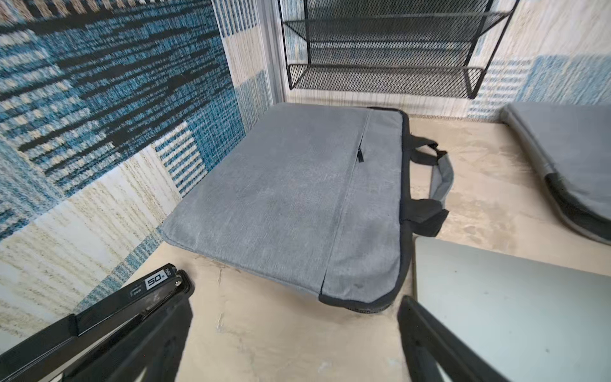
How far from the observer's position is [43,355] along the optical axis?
17.4 centimetres

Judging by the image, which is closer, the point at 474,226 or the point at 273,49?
the point at 474,226

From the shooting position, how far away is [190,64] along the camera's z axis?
13.48 inches

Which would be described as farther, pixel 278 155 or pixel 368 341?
pixel 278 155

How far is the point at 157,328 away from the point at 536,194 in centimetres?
43.8

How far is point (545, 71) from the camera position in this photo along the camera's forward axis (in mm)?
384

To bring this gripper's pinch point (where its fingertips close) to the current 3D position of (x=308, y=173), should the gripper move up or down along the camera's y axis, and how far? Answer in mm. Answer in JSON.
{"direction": "up", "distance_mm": 69}

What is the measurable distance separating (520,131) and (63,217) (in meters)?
0.66

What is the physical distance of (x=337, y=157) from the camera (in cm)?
35.7

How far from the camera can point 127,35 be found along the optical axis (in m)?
0.26

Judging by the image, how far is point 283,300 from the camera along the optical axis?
0.23 metres

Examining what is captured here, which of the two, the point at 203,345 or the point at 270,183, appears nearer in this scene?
the point at 203,345

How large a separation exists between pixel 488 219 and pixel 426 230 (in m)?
0.09

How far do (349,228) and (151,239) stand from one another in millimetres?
304

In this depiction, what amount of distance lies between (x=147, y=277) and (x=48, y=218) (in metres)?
0.12

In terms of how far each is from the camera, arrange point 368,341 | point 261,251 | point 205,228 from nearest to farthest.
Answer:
point 368,341 < point 261,251 < point 205,228

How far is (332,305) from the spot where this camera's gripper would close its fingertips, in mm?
125

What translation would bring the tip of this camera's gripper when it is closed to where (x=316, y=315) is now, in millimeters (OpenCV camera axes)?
(19, 73, 120)

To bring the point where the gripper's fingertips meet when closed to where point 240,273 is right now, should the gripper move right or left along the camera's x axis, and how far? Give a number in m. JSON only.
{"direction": "left", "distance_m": 0.068}

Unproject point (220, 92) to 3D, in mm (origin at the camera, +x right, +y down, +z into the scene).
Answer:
(-148, -169, 412)

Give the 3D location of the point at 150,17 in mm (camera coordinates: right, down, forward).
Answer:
(-192, -207, 280)

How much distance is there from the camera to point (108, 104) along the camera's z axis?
0.837ft

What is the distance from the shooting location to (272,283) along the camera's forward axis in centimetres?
24.5

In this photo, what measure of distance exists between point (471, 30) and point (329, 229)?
17.00 inches

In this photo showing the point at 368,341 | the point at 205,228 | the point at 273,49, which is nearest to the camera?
the point at 368,341

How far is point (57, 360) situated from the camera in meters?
0.18

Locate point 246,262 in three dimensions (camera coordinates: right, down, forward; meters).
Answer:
(-0.056, 0.080, 0.237)
